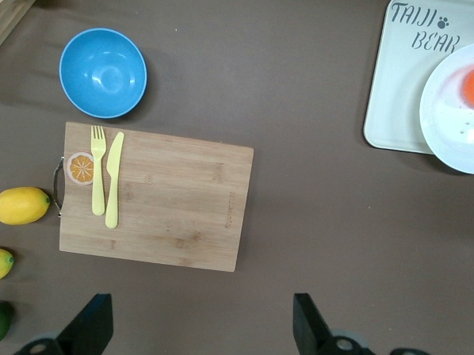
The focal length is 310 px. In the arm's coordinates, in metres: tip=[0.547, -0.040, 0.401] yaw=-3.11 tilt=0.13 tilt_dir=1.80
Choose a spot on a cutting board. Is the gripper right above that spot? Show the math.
Cutting board: at (184, 186)
Spot straight below the gripper: (211, 172)
Gap right in the image ≈ -0.050 m
Gap up in the image ≈ -0.023 m
Image right, in the arm's axes = (cos(yaw), sin(yaw)) = (cos(-3.11), sin(-3.11)) = (-1.000, -0.032)
Image up, in the arm's axes = (-sin(yaw), cos(yaw)) = (0.032, -1.000)
Move = gap right * image right + gap up * image up = -0.050 * (-1.000, -0.032) + (-0.023) * (0.032, -1.000) = (0.049, 0.025) m
New position = tip + move = (0.547, -0.040) + (0.049, 0.025) = (0.596, -0.015) m
Distance to move = sqrt(0.049^2 + 0.025^2) = 0.055 m
Lined up (within 0.02 m)? 0.055 >= 0.02, so no
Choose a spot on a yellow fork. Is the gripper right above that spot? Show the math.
Yellow fork: at (97, 143)
Spot straight below the gripper: (211, 172)
Gap right in the image ≈ -0.194 m
Gap up in the image ≈ 0.058 m
Image right, in the arm's axes = (cos(yaw), sin(yaw)) = (cos(-3.11), sin(-3.11)) = (-1.000, -0.032)
Image up, in the arm's axes = (-sin(yaw), cos(yaw)) = (0.032, -1.000)
Move = gap right * image right + gap up * image up = -0.194 * (-1.000, -0.032) + 0.058 * (0.032, -1.000) = (0.196, -0.052) m
New position = tip + move = (0.547, -0.040) + (0.196, -0.052) = (0.743, -0.092) m
Distance to move = sqrt(0.196^2 + (-0.052)^2) = 0.203 m
Lined up (within 0.02 m)? 0.203 >= 0.02, so no
